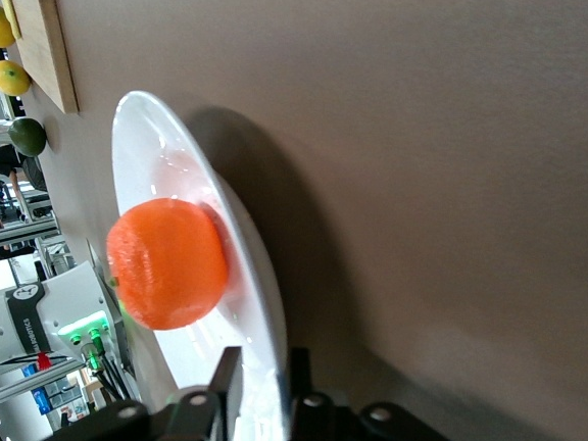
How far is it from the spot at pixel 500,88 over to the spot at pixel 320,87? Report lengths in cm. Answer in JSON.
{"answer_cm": 6.3}
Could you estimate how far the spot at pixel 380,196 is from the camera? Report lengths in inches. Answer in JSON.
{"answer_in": 5.1}
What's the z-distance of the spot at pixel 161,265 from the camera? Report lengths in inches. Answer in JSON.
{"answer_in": 7.1}
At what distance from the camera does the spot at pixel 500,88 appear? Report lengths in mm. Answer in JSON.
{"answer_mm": 91}
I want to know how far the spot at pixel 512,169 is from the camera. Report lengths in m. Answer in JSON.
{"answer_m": 0.093}
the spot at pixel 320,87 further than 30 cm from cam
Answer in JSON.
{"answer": false}
